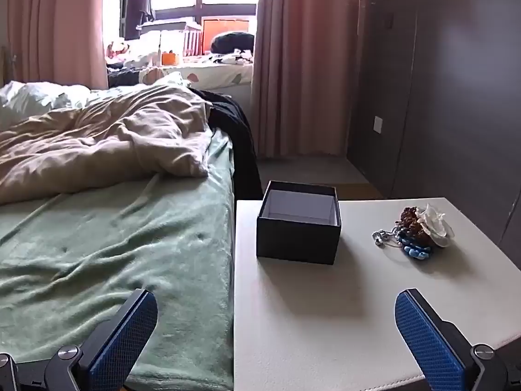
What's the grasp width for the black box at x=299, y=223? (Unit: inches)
4.0
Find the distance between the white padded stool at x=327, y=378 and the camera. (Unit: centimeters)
22.0
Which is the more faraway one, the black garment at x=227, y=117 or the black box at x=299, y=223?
black garment
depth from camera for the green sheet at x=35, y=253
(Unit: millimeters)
320
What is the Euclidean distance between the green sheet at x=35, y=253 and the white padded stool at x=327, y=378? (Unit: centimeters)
43.7
